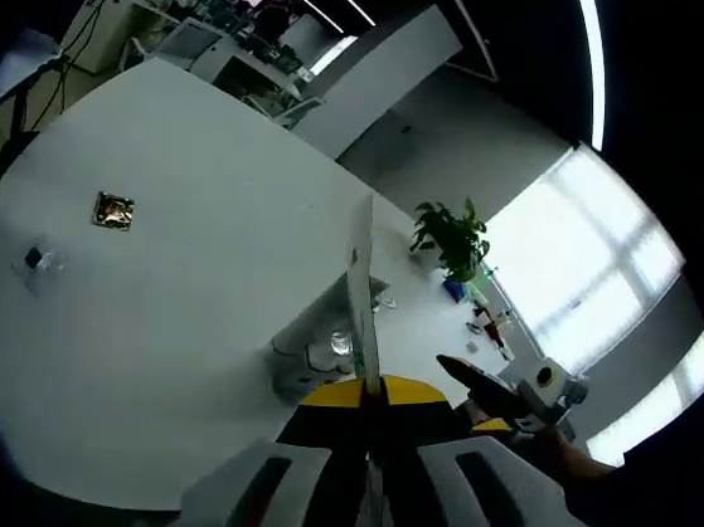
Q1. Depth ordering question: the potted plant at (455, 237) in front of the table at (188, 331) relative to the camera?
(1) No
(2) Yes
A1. 1

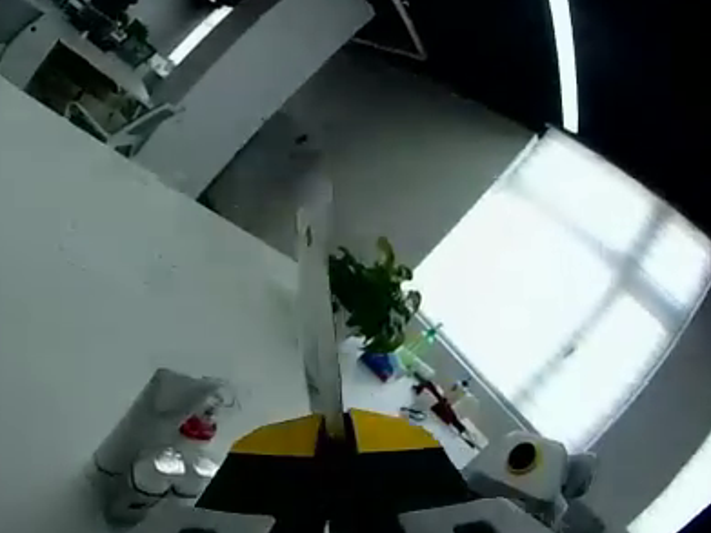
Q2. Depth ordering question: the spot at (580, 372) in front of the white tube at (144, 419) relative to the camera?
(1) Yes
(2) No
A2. 2

